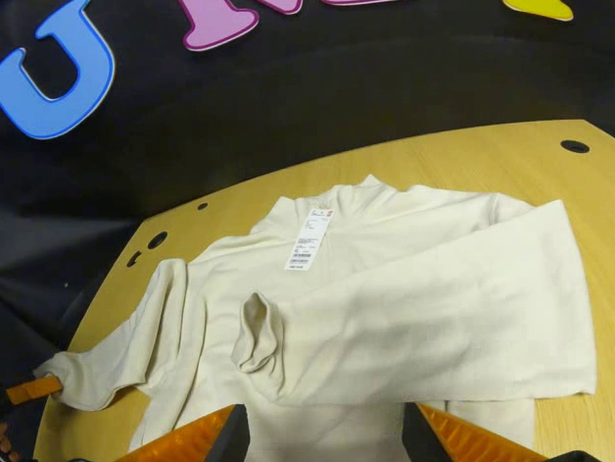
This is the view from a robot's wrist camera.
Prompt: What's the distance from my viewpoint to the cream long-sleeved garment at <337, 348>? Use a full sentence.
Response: The cream long-sleeved garment at <337, 348> sits 256 millimetres from the camera.

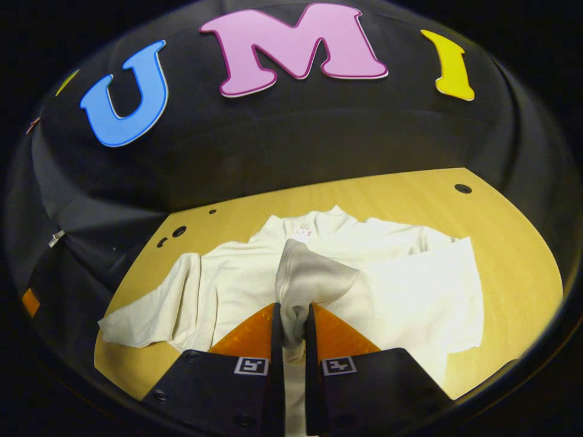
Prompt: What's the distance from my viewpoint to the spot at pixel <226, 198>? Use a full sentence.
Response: The spot at pixel <226, 198> sits 594 millimetres from the camera.

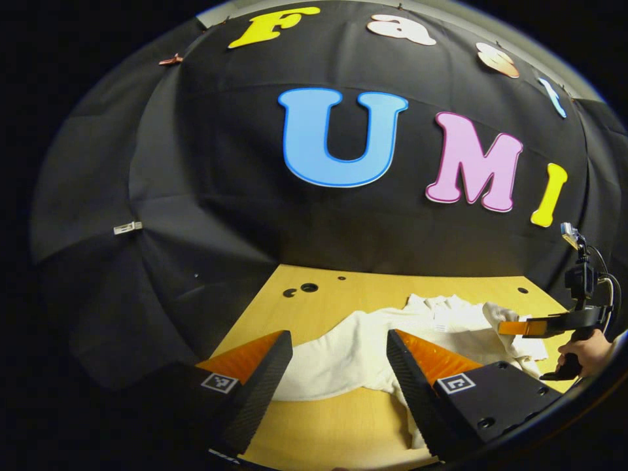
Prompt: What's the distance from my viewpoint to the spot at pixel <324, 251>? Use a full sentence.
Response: The spot at pixel <324, 251> sits 666 millimetres from the camera.

